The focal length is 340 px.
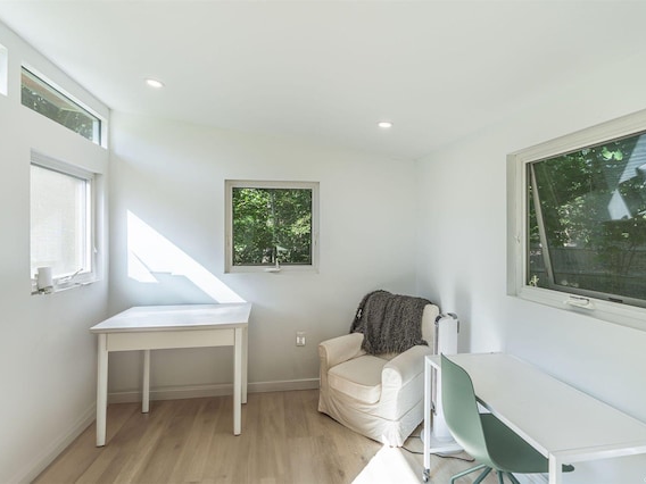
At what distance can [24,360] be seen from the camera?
1.90m

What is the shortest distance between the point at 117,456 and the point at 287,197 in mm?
2341

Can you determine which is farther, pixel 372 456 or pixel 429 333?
pixel 429 333

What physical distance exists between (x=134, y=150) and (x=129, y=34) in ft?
4.74

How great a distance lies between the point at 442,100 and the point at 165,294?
105 inches

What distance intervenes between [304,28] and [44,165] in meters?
1.88

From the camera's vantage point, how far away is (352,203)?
3287mm

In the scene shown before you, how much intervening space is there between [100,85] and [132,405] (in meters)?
2.58

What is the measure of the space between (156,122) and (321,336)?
248 centimetres

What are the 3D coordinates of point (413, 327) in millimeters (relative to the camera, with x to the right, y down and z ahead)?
(731, 695, 2718)

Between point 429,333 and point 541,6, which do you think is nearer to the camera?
point 541,6

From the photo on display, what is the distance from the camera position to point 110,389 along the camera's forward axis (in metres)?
2.90

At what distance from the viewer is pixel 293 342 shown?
317cm

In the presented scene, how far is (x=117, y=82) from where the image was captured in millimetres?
2303

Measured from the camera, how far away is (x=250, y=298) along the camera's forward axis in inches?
122

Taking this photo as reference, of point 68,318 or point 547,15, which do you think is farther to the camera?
point 68,318

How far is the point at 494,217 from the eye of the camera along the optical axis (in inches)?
90.4

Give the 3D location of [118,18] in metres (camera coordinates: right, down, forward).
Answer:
(-0.96, -1.05, 1.57)

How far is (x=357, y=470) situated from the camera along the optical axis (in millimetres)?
2054

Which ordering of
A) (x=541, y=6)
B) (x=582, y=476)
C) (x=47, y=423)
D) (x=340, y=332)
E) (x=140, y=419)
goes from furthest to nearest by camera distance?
1. (x=340, y=332)
2. (x=140, y=419)
3. (x=47, y=423)
4. (x=582, y=476)
5. (x=541, y=6)

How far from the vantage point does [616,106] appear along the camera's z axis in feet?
4.89

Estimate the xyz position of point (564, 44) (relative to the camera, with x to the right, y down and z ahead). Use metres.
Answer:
(0.99, -0.81, 1.39)

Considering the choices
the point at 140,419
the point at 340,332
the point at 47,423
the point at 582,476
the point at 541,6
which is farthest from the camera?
the point at 340,332
